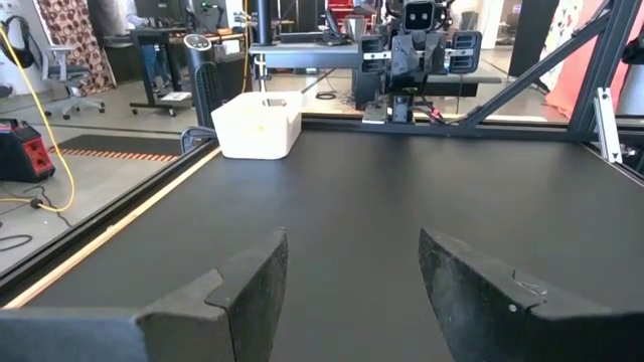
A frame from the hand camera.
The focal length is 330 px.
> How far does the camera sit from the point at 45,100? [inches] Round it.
144 in.
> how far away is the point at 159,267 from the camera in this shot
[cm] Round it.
32 cm.
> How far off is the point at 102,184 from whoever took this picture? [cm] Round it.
223 cm.
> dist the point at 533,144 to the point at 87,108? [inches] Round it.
185 in.
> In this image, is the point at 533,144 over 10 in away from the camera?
Yep.
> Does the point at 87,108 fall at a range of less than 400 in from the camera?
Yep.
